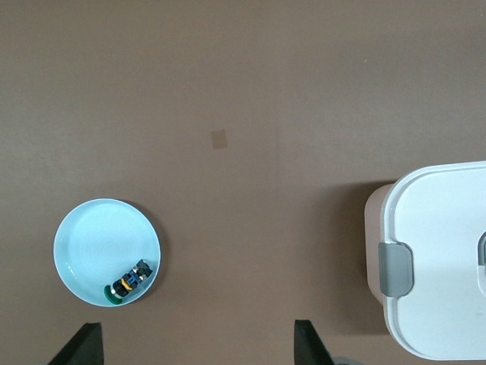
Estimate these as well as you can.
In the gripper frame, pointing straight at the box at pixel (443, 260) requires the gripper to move down.
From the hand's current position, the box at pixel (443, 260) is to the right.
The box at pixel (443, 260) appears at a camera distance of 0.382 m.
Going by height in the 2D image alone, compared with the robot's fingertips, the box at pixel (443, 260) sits higher.
